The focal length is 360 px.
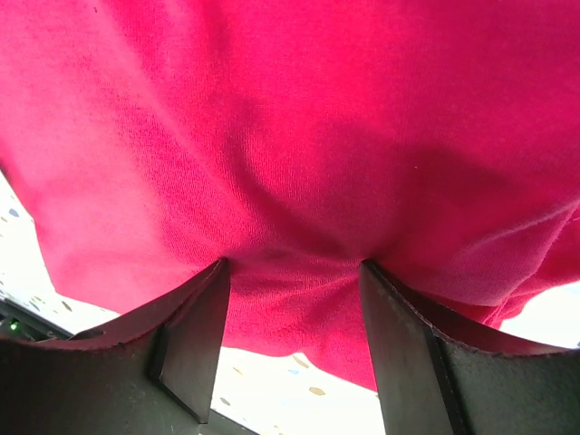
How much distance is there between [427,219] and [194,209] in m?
0.083

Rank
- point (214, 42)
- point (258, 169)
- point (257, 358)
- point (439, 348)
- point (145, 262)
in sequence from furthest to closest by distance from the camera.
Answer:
1. point (257, 358)
2. point (145, 262)
3. point (258, 169)
4. point (214, 42)
5. point (439, 348)

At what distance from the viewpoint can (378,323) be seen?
11.5 centimetres

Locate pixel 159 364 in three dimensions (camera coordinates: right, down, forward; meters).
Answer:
(-0.028, 0.029, 0.073)

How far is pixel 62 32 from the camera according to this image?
0.359 ft

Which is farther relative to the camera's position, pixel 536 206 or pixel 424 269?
pixel 424 269

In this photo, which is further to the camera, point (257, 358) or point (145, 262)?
point (257, 358)

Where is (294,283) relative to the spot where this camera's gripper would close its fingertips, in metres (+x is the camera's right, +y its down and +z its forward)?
(0.000, 0.007, 0.000)

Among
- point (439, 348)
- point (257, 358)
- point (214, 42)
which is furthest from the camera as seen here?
point (257, 358)

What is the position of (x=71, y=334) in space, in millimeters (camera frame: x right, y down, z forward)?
(-304, 150, 474)

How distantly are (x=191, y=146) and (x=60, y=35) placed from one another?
53mm

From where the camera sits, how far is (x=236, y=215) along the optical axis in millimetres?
129

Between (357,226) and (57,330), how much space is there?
0.524 meters

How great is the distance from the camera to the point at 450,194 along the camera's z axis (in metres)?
0.107

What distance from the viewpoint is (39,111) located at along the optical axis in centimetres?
13.2

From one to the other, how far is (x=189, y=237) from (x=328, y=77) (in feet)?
0.279

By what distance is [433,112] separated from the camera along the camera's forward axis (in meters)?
0.093

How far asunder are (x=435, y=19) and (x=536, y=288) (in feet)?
0.295

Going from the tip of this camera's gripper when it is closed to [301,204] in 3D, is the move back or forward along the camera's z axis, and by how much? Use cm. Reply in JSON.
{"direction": "back", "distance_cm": 2.8}

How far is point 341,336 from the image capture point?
0.164 meters

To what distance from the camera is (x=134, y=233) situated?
156 millimetres

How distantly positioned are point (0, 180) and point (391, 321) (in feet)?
0.949

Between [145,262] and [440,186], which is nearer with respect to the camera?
[440,186]

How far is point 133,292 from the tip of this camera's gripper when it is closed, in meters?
0.099

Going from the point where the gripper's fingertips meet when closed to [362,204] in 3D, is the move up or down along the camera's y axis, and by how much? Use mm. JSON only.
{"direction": "up", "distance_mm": 24}

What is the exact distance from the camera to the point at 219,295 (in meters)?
0.126

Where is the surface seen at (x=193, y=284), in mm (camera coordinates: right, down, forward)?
(-32, 19, 111)
